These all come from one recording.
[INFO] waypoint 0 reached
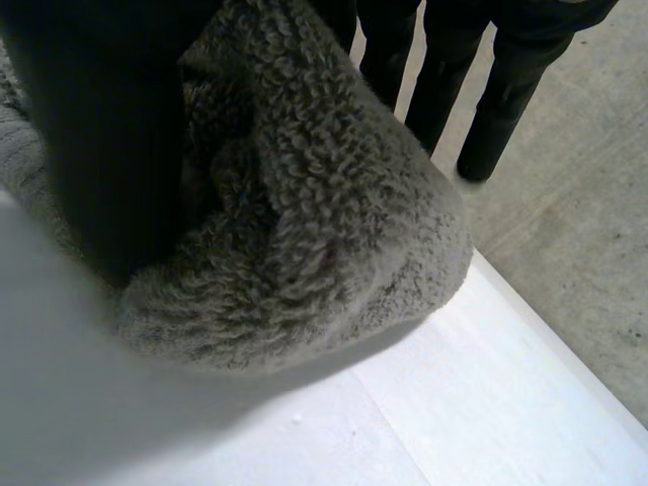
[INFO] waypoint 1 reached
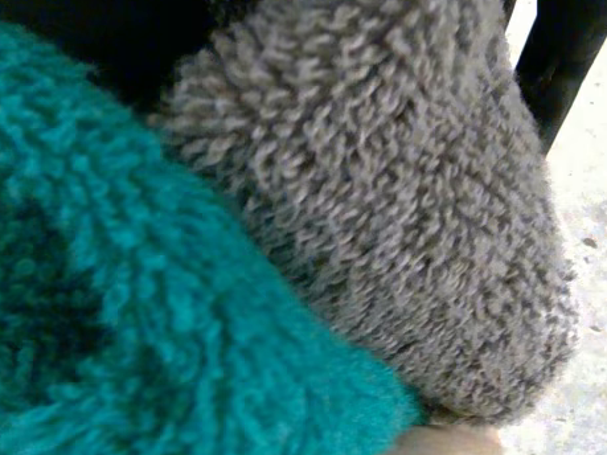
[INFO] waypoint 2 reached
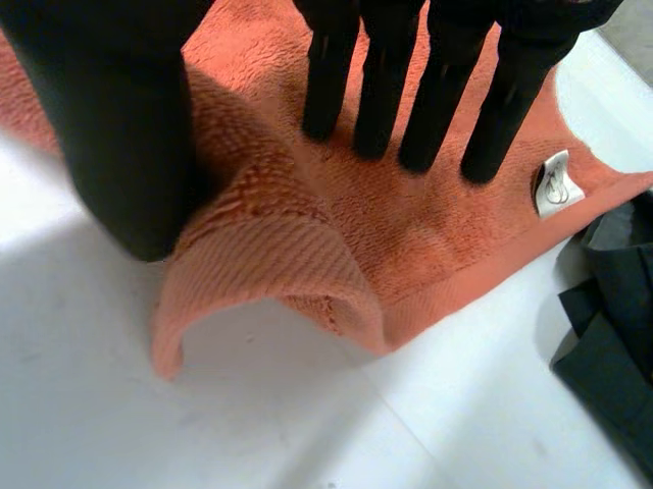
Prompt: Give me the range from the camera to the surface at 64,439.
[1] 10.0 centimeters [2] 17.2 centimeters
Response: 1

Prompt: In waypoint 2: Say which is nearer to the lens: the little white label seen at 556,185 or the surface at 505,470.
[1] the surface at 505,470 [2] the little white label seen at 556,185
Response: 1

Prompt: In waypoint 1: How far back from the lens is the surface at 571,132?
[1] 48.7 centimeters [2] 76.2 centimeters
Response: 1

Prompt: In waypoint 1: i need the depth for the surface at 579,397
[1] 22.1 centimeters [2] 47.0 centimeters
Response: 2

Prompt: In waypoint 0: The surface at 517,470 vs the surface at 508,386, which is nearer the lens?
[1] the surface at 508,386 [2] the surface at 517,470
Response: 2

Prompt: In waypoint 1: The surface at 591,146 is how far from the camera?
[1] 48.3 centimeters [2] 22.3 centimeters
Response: 1

